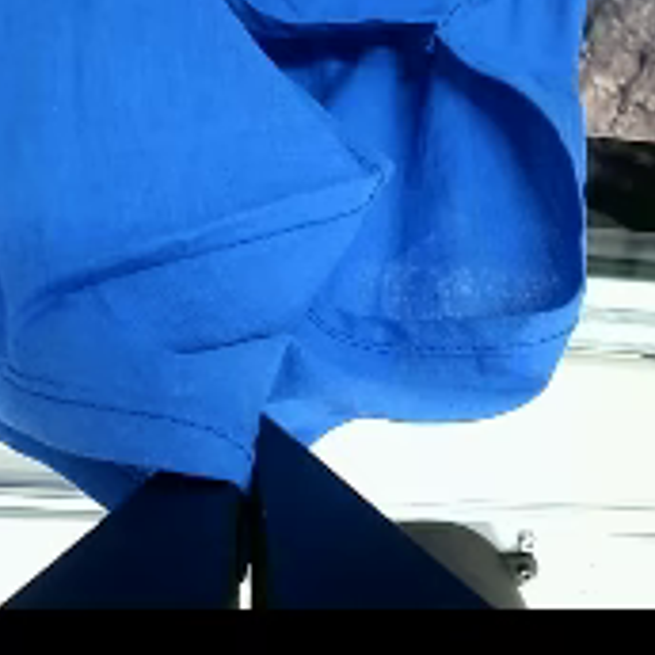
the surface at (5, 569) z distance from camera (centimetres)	42.9
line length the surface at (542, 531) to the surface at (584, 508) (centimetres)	2.4
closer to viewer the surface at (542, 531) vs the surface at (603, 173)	surface at (603, 173)
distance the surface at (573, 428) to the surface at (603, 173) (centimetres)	12.7
